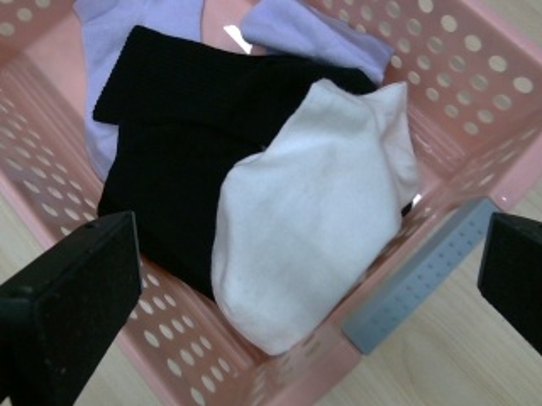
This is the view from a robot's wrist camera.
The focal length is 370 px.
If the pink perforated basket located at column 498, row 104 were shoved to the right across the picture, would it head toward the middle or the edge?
The edge.
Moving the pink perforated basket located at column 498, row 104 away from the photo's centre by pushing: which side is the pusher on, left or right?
Left.
